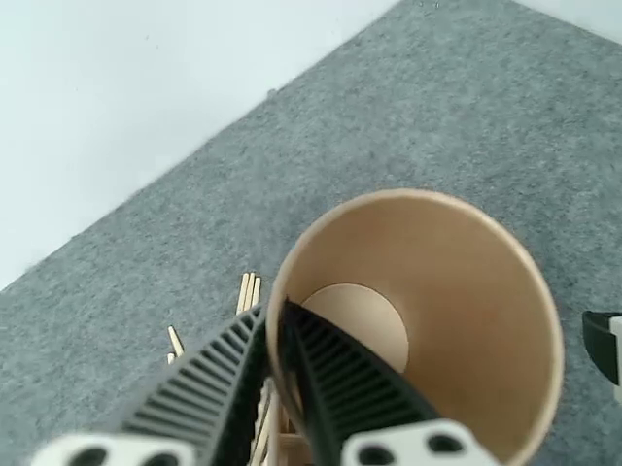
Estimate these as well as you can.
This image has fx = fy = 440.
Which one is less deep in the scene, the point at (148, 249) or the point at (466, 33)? The point at (148, 249).
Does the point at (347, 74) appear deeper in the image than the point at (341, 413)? Yes.
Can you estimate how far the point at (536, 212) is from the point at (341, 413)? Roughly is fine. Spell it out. Thirty-four centimetres.
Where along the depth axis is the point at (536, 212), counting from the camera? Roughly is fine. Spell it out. Thirty-seven centimetres.
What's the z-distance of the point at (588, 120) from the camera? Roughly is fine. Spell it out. Forty centimetres.
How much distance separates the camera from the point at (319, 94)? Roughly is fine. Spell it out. Forty-two centimetres.
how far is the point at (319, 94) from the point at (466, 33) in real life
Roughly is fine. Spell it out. Sixteen centimetres.
